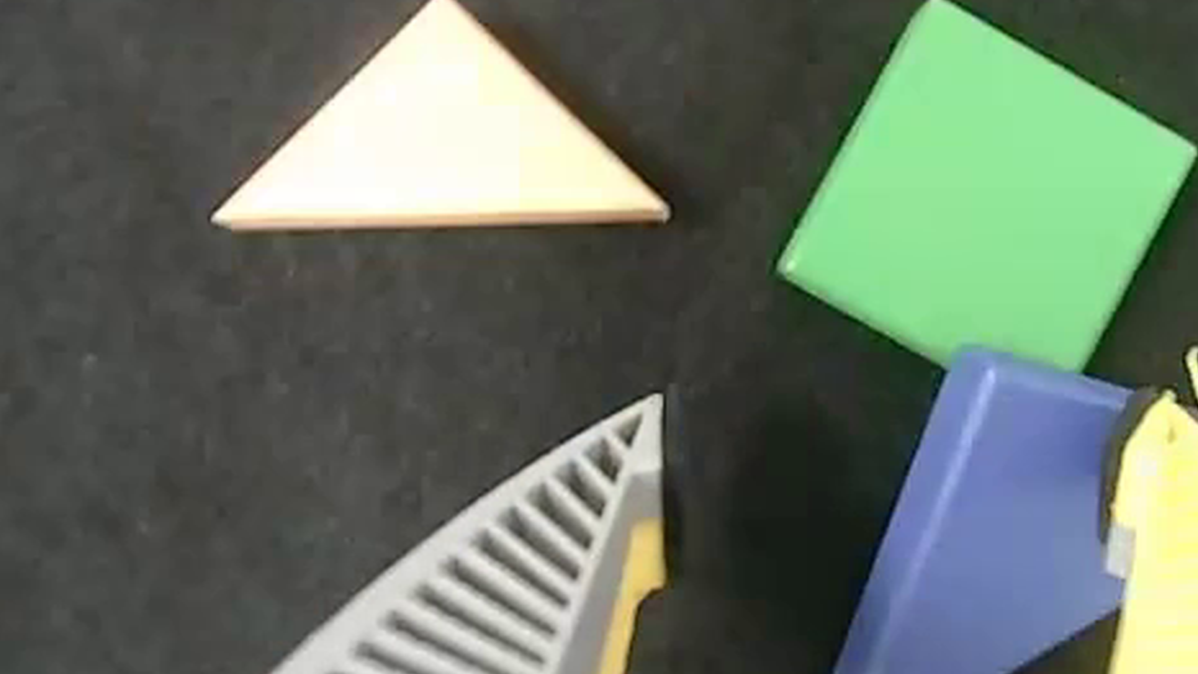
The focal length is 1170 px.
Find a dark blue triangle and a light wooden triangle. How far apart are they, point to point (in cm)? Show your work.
Dark blue triangle: at (970, 564), depth: about 12.1 cm
Light wooden triangle: at (440, 140), depth: about 12.7 cm
Offset across the image: about 7.2 cm
Depth offset = 12.7 - 12.1 = 0.6 cm
Total distance = sqrt(offset across the image^2 + depth offset^2) = sqrt(7.2^2 + 0.6^2) = 7.2 cm
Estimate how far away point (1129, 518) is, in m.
0.11
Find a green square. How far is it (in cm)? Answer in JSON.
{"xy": [991, 186], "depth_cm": 12.5}
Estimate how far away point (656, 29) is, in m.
0.13
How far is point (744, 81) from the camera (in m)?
0.13
